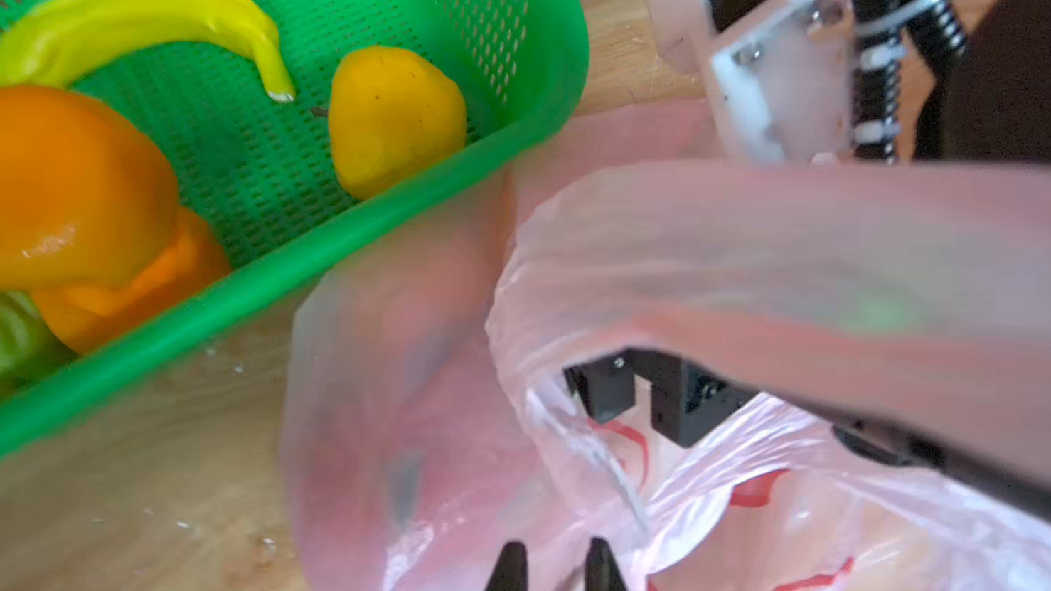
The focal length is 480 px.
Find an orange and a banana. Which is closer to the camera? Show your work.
Orange: at (31, 188), depth: about 16.7 cm
Banana: at (121, 13), depth: about 26.8 cm
Depths: 16.7 < 26.8
Closer to the camera: orange
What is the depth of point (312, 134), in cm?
29.4
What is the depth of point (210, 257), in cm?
23.5
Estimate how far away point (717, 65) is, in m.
0.125
